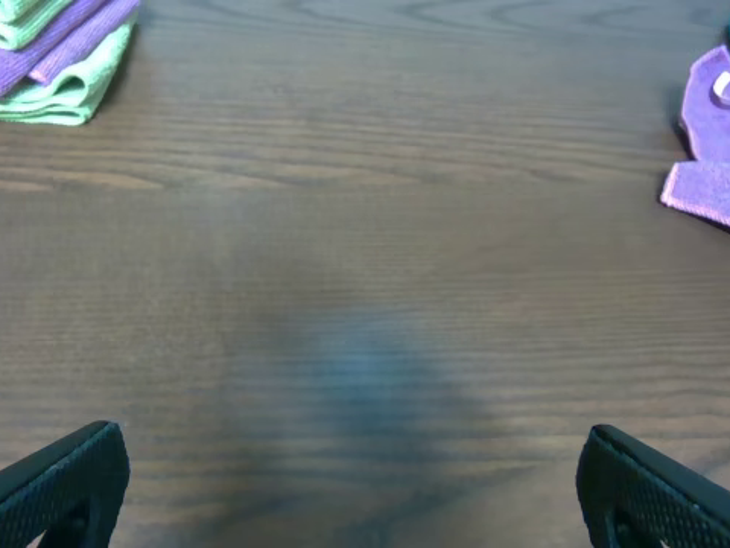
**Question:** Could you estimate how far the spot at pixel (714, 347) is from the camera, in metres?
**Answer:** 0.270 m

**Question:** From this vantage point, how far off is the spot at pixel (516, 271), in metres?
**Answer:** 0.285 m

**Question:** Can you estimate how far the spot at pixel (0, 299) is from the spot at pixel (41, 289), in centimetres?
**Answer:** 1.8 cm

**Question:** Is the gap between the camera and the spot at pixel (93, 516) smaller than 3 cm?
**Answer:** no

